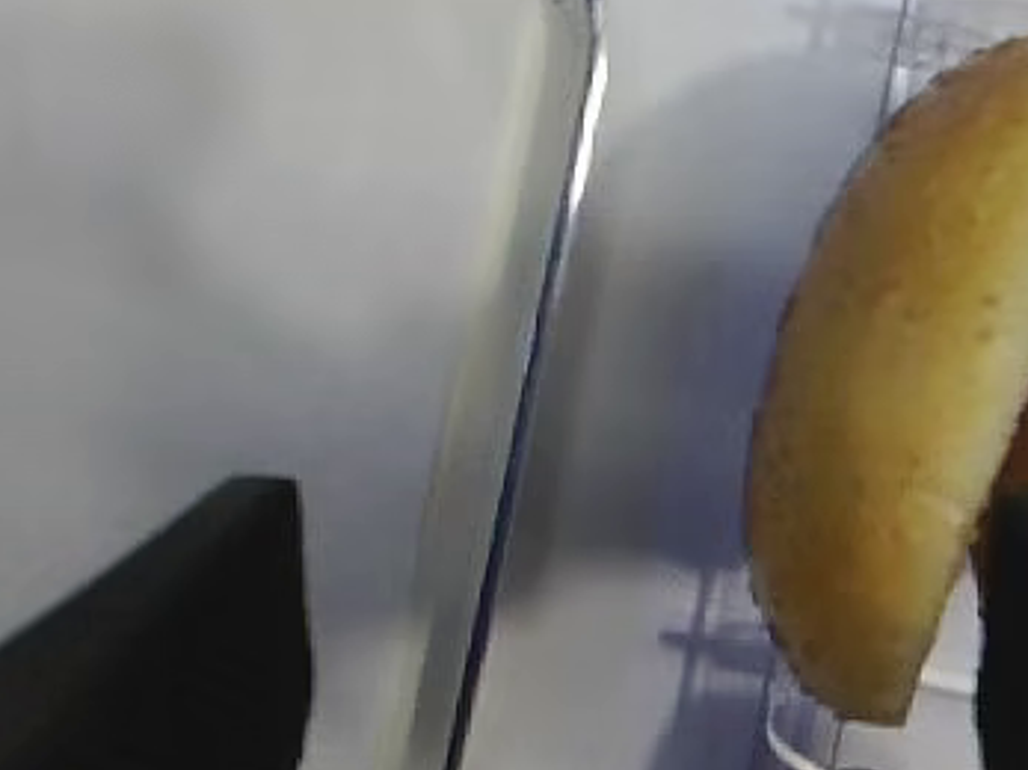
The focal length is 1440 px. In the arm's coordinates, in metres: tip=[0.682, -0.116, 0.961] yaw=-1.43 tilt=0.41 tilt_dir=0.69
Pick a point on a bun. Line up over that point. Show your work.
Bun: pixel (925, 306)
Going straight down, the gripper lands at: (754, 458)
Error right in the image ≈ 0.021 m
Error up in the image ≈ 0.019 m
Image right, in the arm's axes = (cos(yaw), sin(yaw)) = (cos(-1.43), sin(-1.43)) = (0.140, -0.990)
Image up, in the arm's axes = (-sin(yaw), cos(yaw)) = (0.990, 0.140)
Move = error right × image right + error up × image up = 0.021 × (0.140, -0.990) + 0.019 × (0.990, 0.140) = (0.022, -0.018) m
Goal = tip + move = (0.682, -0.116) + (0.022, -0.018) = (0.704, -0.134) m
Length of the move = √(0.022² + (-0.018)²) = 0.028 m
Lined up before moving (within 0.02 m)? 0.028 ≥ 0.02, so no
